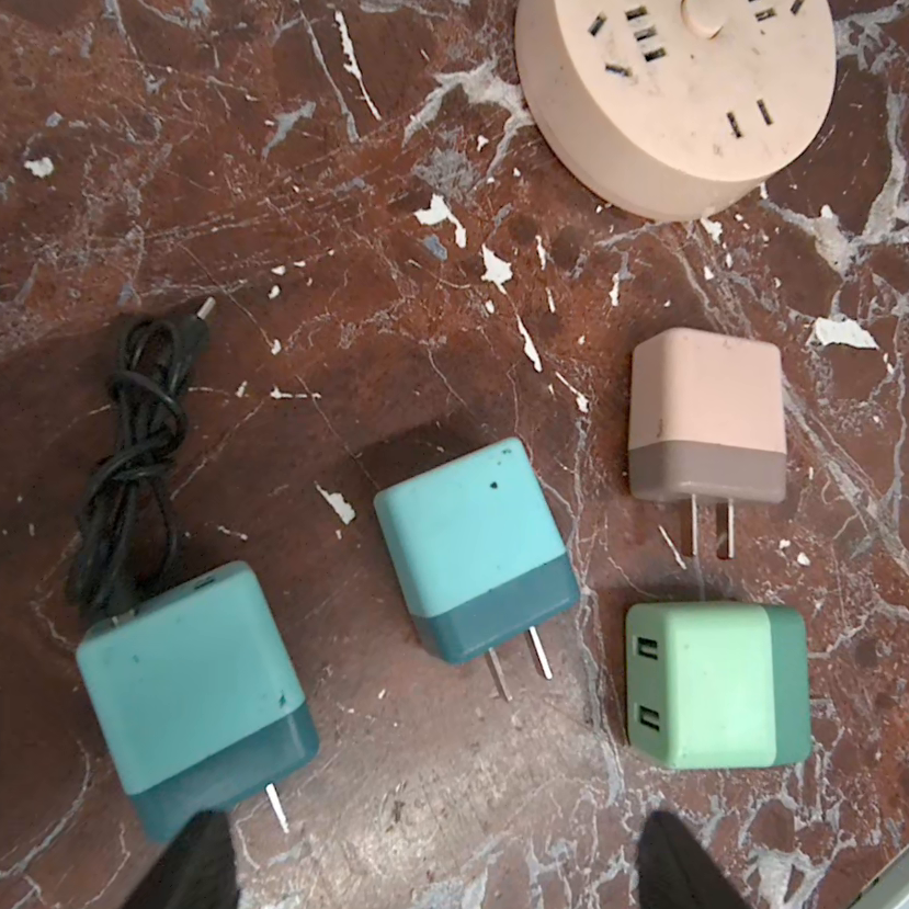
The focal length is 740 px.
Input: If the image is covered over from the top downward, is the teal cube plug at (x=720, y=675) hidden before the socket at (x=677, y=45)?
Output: No
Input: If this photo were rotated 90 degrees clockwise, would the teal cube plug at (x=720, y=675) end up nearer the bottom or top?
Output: Bottom
